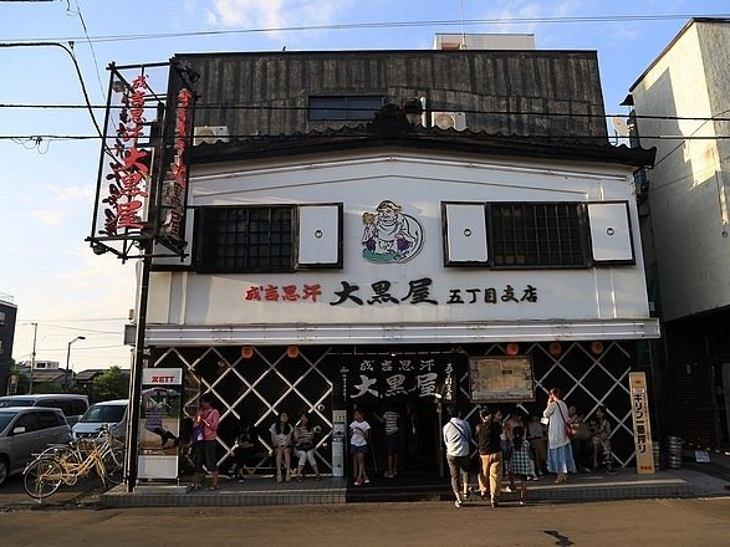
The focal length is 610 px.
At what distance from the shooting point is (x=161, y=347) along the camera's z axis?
44.4 ft

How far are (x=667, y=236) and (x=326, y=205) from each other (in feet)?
33.0

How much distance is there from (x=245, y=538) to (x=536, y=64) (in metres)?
16.5

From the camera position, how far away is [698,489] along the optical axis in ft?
39.5

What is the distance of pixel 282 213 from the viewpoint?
14.1 meters

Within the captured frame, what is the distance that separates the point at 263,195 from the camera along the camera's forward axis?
1417cm

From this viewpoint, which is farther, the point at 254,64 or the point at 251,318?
the point at 254,64

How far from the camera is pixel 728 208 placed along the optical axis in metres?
14.4

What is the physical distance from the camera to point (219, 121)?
18.9 metres

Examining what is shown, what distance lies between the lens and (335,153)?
1429 cm

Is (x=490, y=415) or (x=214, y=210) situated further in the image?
(x=214, y=210)

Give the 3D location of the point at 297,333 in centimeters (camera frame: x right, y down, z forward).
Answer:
(-143, 129, 1292)

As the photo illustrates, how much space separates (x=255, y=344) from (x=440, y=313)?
4.10m

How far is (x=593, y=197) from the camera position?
1426cm

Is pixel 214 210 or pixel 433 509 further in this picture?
pixel 214 210

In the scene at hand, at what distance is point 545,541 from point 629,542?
108cm

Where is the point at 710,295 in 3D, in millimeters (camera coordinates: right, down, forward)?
(8557, 538, 14916)

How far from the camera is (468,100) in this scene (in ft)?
62.4

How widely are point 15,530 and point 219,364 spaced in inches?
206

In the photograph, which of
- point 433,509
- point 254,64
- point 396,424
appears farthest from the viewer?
point 254,64

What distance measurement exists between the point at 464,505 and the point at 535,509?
48.8 inches

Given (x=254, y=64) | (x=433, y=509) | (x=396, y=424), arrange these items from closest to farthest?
(x=433, y=509)
(x=396, y=424)
(x=254, y=64)

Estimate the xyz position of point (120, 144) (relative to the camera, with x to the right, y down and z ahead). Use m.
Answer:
(-5.11, -2.69, 12.66)
